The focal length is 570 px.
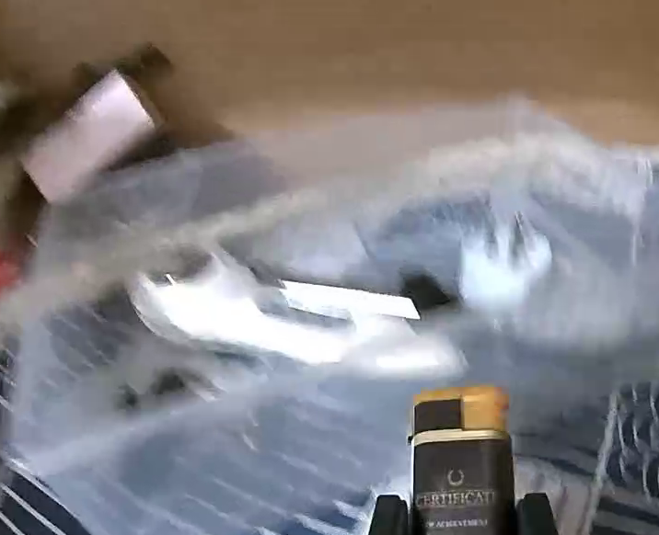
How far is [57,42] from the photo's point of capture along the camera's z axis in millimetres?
308

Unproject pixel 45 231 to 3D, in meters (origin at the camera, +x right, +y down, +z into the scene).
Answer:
(-0.122, -0.020, 0.220)

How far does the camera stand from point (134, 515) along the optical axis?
15.1 cm

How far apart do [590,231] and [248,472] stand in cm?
20.8

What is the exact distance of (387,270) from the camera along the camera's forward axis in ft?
0.98

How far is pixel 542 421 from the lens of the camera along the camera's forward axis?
205 millimetres

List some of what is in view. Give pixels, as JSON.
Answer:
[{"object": "clear plastic box", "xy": [300, 292]}]

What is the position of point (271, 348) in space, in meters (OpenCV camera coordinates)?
(-0.025, 0.034, 0.238)

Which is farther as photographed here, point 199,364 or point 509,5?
point 509,5

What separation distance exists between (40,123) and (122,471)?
8.37 inches

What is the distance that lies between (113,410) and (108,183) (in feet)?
0.34

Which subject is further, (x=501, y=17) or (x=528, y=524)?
(x=501, y=17)

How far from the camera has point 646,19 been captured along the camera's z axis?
0.37m

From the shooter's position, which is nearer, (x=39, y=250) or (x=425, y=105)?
(x=39, y=250)

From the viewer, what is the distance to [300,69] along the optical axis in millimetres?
360

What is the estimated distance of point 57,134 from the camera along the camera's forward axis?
0.896 feet

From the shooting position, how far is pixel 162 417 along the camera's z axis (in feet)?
0.44

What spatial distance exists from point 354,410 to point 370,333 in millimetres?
73
